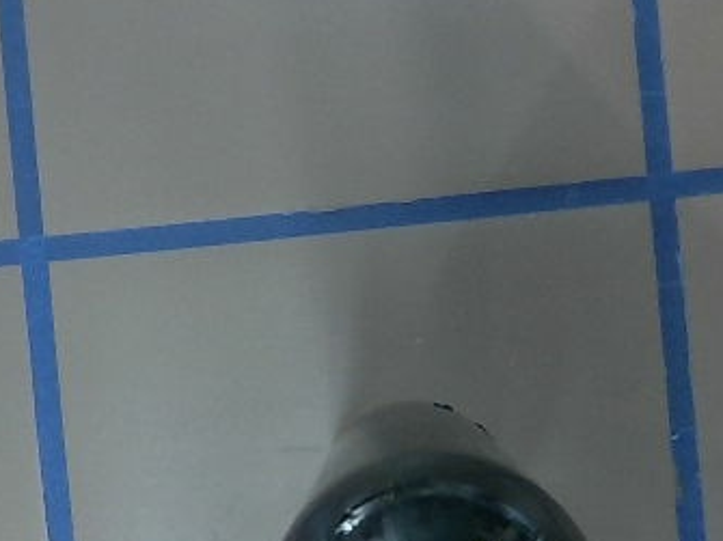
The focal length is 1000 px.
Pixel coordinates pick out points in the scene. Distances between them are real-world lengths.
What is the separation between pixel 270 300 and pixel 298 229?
0.029m

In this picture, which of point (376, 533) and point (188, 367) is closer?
point (376, 533)

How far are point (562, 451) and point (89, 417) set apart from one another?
0.598 feet

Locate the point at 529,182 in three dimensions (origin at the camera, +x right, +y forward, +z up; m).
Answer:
(0.064, 0.383, 0.034)

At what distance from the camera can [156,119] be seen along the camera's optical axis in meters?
0.389

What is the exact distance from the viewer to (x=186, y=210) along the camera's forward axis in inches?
15.22

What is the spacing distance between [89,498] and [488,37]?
0.234m

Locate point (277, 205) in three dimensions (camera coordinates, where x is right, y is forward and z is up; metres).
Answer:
(-0.032, 0.386, 0.025)

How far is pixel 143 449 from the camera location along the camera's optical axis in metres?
0.383

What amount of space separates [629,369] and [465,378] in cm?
6.3

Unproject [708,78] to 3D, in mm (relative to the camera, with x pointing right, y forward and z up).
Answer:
(132, 382, 73)

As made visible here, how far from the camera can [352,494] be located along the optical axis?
19.6cm

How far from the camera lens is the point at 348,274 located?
38.3cm

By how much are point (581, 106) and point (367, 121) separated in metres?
0.081

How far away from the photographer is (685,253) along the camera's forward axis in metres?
0.379

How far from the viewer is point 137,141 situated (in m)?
0.388

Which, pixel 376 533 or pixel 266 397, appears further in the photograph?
pixel 266 397

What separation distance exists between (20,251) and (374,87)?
0.150 meters

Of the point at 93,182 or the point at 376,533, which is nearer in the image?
the point at 376,533

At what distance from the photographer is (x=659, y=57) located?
0.383 metres

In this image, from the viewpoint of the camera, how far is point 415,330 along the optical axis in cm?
38.1
